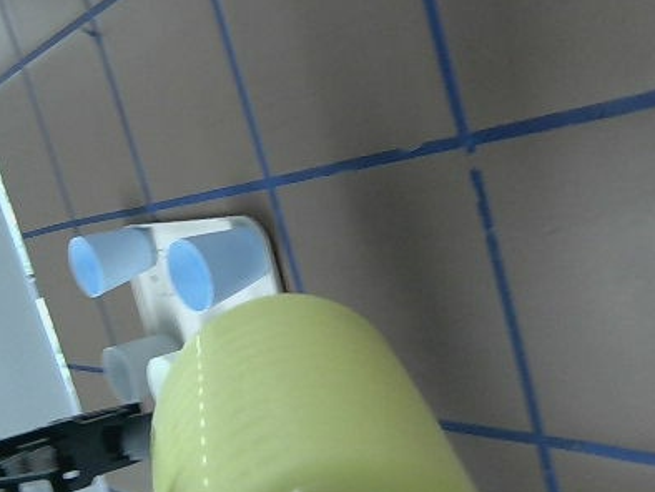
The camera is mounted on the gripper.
**Question:** Depth to the spot at 369,100, please. In cm, please. Answer in a sentence.
**Answer:** I'd estimate 62.9 centimeters.

**Question:** When you look at this photo, can you tell me which of the two, the spot at 371,376 or the spot at 393,30, is positioned farther away from the camera that took it? Answer in a sentence.
**Answer:** The spot at 393,30 is the farther one.

**Question:** Could you estimate how far the spot at 155,323 is from the camera in cm? Tell me briefly.
**Answer:** 101.7 centimeters or so.

**Question:** Which has the larger depth value, the spot at 388,138 or the spot at 650,326? Tell me briefly.
**Answer:** Looks like the spot at 388,138.

**Question:** I want to know how far the spot at 383,59 is from the camera. In cm, please. Answer in a sentence.
**Answer:** The camera is 60.6 centimeters from the spot at 383,59.

